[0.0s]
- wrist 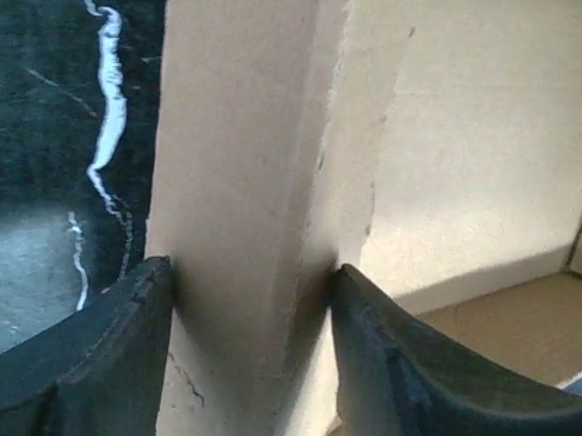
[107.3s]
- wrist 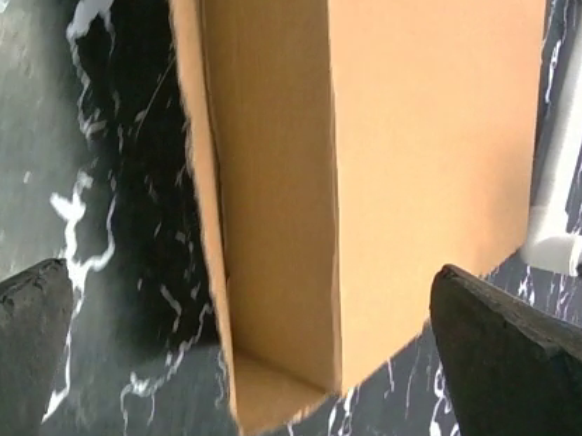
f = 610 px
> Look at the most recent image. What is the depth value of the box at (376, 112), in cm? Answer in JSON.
{"result_cm": 21.2}
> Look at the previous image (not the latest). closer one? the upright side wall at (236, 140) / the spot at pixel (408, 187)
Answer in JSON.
{"result": "upright side wall at (236, 140)"}
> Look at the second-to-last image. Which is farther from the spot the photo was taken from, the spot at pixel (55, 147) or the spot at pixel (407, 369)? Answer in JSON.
{"result": "spot at pixel (55, 147)"}
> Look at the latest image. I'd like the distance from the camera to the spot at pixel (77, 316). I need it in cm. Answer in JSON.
{"result_cm": 21.1}
